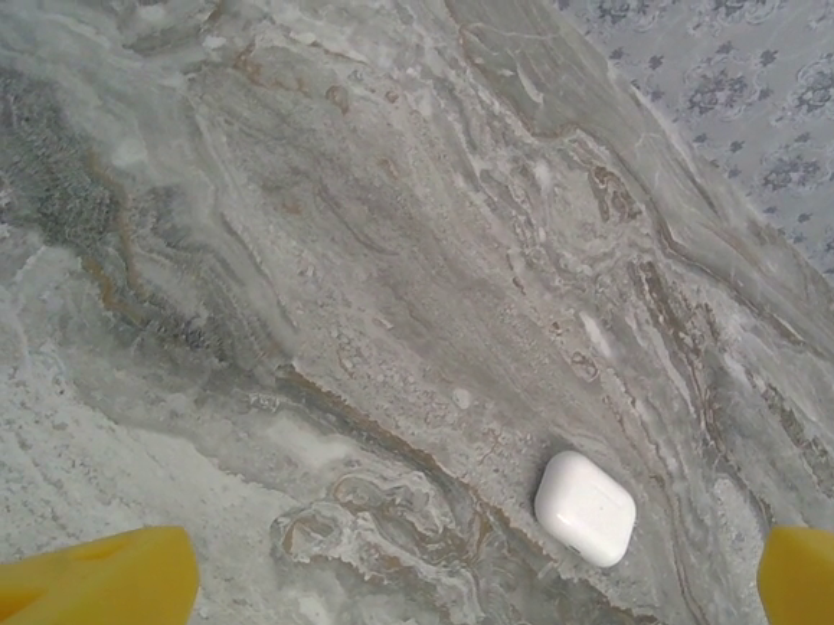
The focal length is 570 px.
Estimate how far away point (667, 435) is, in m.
0.367
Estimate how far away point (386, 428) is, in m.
0.254
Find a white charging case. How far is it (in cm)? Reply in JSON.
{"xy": [584, 507], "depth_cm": 28.1}
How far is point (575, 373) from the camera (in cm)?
33.4
